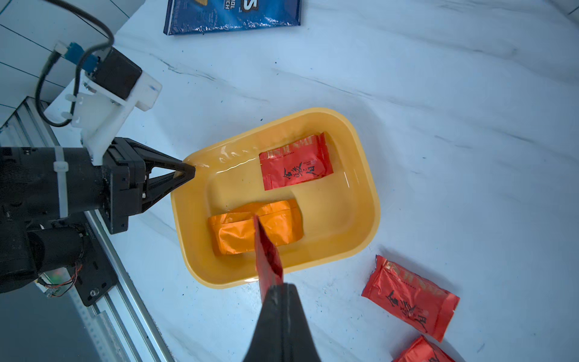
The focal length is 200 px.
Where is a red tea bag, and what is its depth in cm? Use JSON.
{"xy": [407, 294], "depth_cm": 24.5}
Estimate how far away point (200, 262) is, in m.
0.268
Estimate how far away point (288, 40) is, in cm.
32.3
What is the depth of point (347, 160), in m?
0.278
